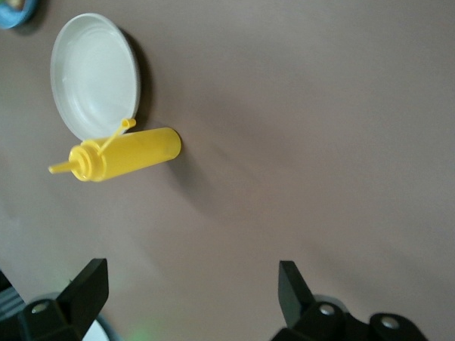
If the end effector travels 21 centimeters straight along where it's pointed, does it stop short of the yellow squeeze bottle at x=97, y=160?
No.
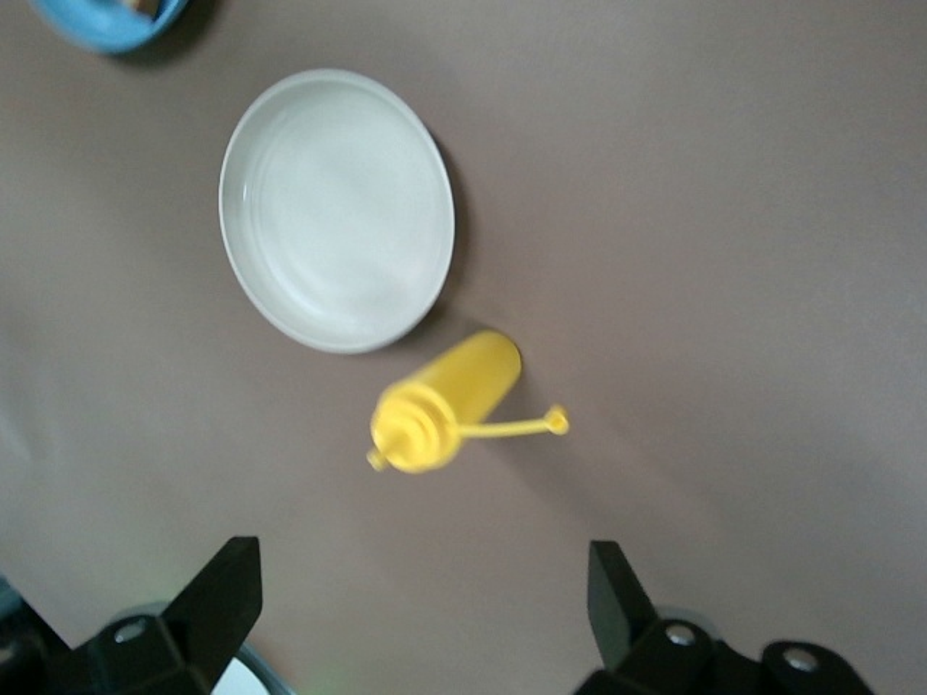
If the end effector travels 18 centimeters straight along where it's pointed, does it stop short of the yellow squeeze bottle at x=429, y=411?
No.
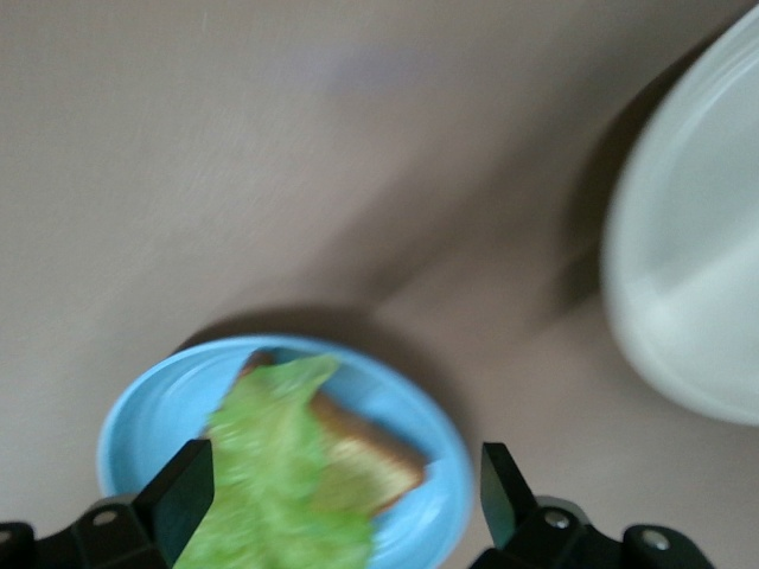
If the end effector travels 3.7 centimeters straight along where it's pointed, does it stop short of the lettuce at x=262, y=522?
Yes.
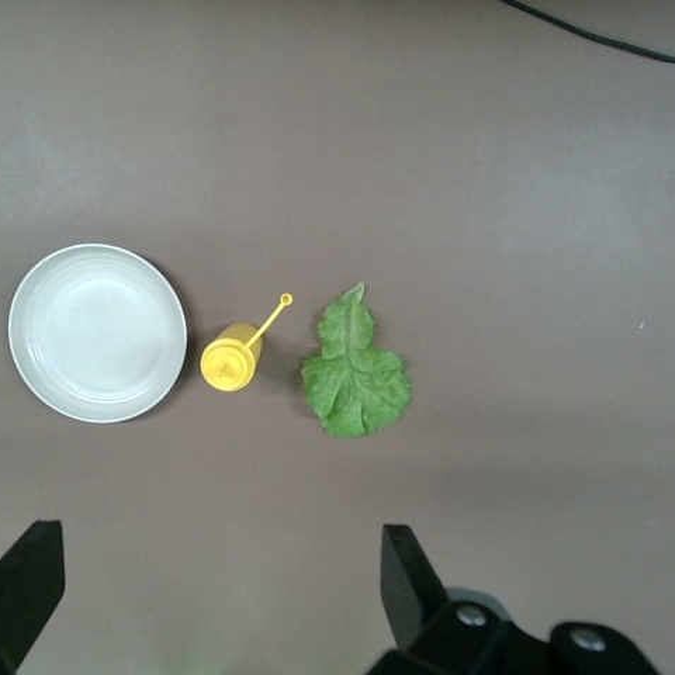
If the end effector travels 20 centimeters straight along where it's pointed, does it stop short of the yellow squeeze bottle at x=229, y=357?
Yes.
